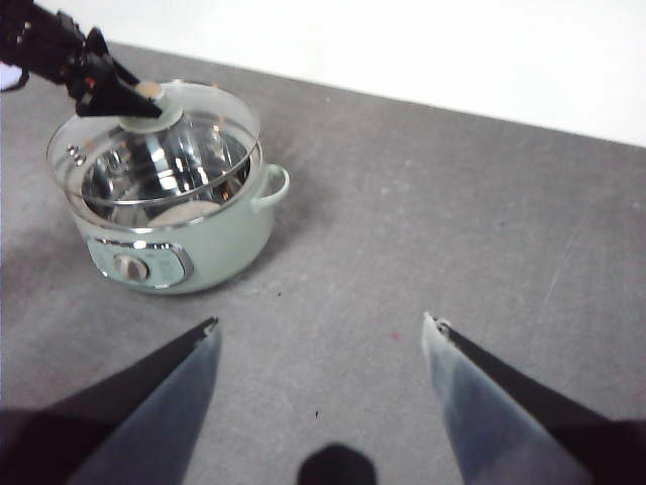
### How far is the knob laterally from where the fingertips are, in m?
0.218 metres to the left

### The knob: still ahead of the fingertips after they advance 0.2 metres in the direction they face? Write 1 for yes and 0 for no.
1

